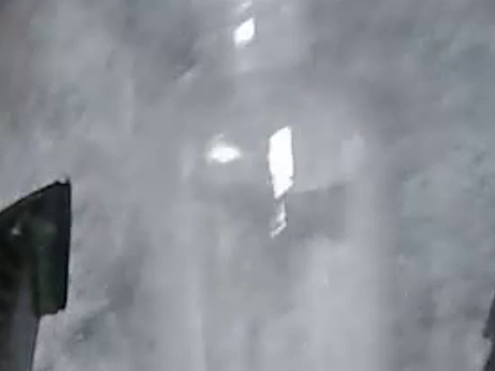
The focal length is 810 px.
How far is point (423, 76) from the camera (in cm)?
16.5
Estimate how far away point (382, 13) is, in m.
0.16
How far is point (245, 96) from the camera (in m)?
0.16
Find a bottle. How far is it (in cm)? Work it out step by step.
Position in the image: (265, 267)
Edge pixels: (150, 248), (384, 238)
Size in pixels = sqrt((384 - 150)^2 + (248 - 238)^2) = 234 px
Actual size: about 4.9 cm
Depth = focal length * actual size / size in pixels = 810 * 4.9 / 234 = 17.0 cm
